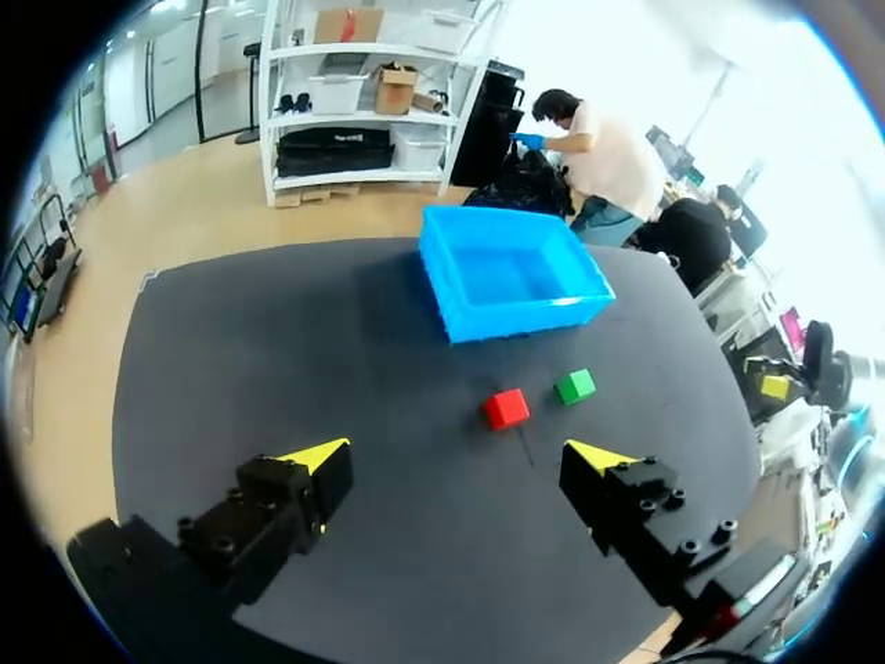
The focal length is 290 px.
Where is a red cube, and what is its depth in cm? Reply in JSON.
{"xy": [508, 407], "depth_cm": 27.0}
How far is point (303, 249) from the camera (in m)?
0.346
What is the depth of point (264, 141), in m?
1.018
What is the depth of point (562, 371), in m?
0.347
